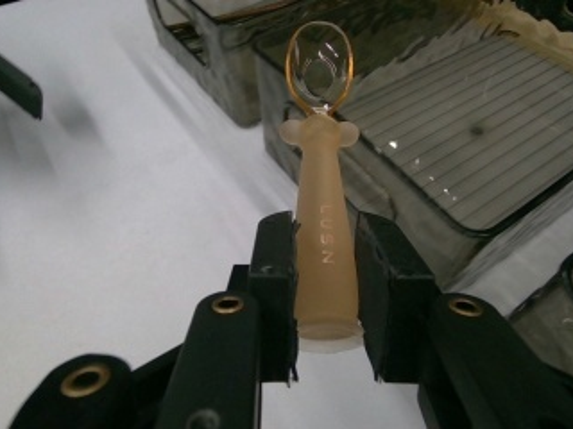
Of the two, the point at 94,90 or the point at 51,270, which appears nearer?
the point at 51,270

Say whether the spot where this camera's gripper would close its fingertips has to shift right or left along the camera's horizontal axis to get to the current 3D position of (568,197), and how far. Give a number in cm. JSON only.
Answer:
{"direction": "right", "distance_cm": 12.2}

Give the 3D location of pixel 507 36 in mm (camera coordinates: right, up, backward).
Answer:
(191, 154, -334)

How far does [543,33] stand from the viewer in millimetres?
315

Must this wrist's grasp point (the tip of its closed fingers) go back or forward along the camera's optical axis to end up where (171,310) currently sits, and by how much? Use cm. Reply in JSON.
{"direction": "forward", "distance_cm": 8.8}

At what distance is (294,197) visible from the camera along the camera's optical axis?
0.24 meters

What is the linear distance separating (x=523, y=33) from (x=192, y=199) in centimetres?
30.6

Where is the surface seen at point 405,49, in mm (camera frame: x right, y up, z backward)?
(94, 131, -307)

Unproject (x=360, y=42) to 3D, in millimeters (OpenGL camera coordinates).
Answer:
(53, 123, -275)

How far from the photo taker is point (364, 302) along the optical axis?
0.263 feet

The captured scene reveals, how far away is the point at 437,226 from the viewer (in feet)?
0.48

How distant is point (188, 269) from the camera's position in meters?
0.21

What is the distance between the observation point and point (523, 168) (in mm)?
244

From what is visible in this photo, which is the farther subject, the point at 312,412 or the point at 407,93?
the point at 407,93

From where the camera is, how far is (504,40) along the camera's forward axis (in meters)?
0.33

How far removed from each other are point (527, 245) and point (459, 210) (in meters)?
0.04

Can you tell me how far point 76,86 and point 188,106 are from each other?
0.10m

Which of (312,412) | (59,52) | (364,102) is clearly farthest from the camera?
(59,52)

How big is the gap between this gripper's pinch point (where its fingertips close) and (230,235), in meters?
0.12

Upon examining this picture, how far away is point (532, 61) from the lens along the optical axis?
0.31 meters

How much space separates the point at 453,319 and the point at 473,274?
0.13 meters

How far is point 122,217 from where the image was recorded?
0.24 m

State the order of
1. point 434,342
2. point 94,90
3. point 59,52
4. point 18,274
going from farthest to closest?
point 59,52
point 94,90
point 18,274
point 434,342

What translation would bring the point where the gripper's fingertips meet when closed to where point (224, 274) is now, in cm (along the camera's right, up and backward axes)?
(-4.2, -2.6, -9.8)

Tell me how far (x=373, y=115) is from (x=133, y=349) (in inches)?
8.44

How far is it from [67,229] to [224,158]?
10.6 centimetres

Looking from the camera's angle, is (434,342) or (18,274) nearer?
(434,342)
